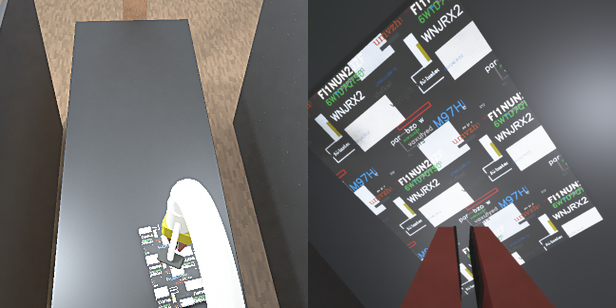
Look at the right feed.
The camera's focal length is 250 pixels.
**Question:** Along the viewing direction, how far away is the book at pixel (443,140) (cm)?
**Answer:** 20.6 cm

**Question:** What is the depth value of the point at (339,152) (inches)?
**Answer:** 8.0 in

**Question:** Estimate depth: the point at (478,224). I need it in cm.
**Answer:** 23.6 cm

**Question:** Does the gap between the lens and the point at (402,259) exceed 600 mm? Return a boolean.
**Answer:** false

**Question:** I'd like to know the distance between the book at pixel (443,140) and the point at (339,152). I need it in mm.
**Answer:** 91 mm

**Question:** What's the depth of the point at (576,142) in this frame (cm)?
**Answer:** 22.5 cm

